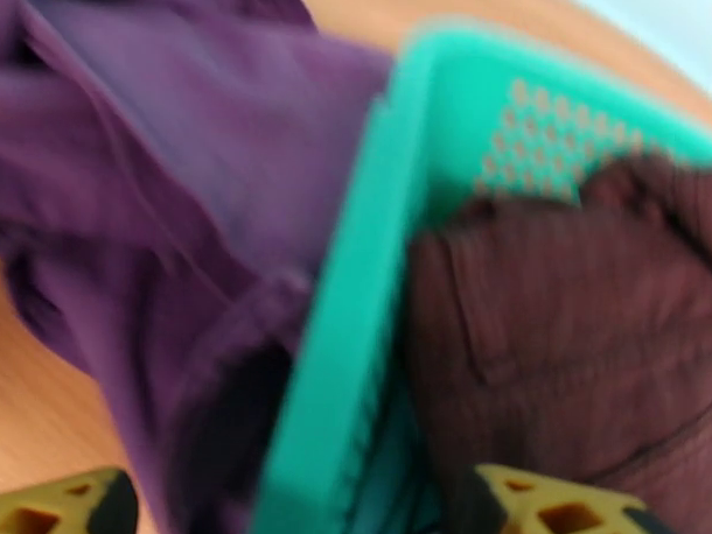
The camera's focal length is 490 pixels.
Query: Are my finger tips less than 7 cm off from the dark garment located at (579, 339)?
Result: No
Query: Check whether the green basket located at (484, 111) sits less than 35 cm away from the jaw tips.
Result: Yes
